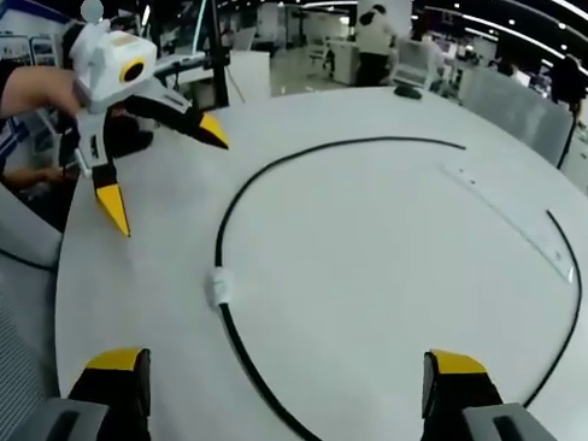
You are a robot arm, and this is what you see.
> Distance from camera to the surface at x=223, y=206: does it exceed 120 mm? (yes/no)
Yes.
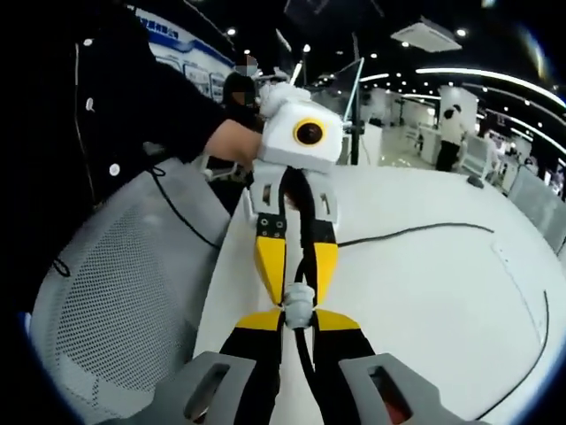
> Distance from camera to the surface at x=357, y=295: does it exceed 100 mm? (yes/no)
Yes.
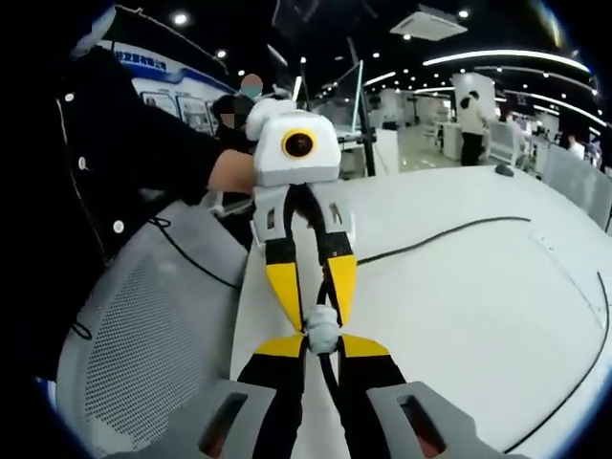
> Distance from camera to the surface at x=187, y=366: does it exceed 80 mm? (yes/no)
Yes.
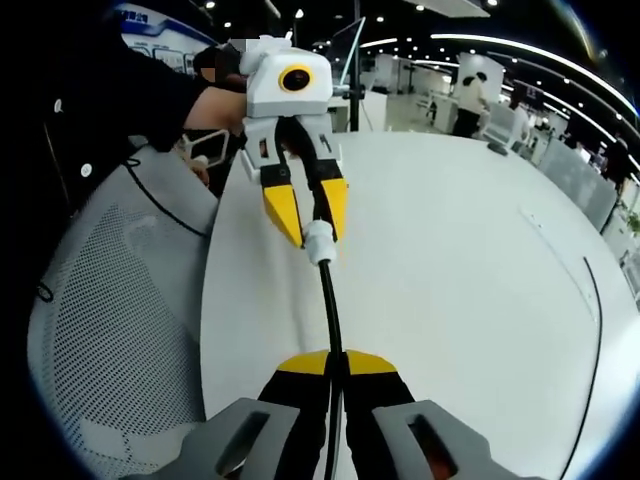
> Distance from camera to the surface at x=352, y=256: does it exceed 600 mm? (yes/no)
No.
